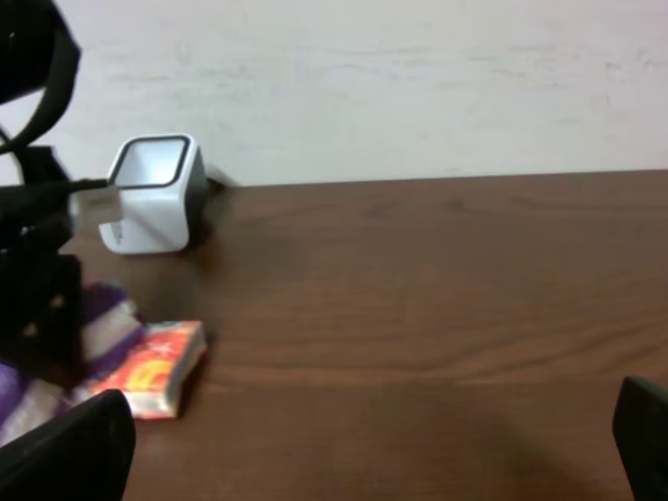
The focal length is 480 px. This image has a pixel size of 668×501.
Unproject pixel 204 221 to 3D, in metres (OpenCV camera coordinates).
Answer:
(-0.145, -0.032, 0.549)

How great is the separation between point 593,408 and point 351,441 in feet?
0.491

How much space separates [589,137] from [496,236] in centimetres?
21.6

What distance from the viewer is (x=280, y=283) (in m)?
0.428

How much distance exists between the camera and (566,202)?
0.518m

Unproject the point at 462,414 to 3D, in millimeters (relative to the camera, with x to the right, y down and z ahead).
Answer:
(79, 101, 289)

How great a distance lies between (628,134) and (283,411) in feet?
1.722

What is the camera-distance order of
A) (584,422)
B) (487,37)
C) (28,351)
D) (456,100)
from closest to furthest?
(28,351)
(584,422)
(487,37)
(456,100)

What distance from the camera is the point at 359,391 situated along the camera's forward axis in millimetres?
314

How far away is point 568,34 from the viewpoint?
0.506 m

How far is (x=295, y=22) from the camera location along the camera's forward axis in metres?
0.521

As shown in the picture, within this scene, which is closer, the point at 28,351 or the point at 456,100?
the point at 28,351

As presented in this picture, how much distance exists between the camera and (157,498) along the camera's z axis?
26.2cm

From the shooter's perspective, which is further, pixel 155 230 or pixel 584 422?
pixel 155 230

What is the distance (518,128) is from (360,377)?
15.44 inches

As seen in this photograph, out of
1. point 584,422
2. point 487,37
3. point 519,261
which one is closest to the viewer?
point 584,422

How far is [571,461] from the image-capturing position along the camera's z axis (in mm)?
254

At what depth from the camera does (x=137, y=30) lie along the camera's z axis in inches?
21.13

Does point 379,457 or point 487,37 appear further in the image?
point 487,37

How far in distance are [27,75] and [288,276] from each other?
253 millimetres

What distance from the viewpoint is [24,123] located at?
23.64 inches

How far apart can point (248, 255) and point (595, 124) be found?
43.4 cm

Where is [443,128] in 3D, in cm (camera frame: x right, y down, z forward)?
(13.2, -14.6, 56.9)
